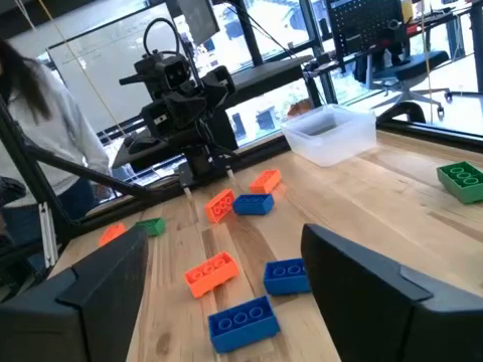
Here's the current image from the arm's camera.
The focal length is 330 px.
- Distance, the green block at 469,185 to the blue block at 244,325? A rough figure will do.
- ~298 millimetres
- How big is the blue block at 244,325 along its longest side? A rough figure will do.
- ~64 millimetres
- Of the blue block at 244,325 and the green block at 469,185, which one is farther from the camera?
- the green block
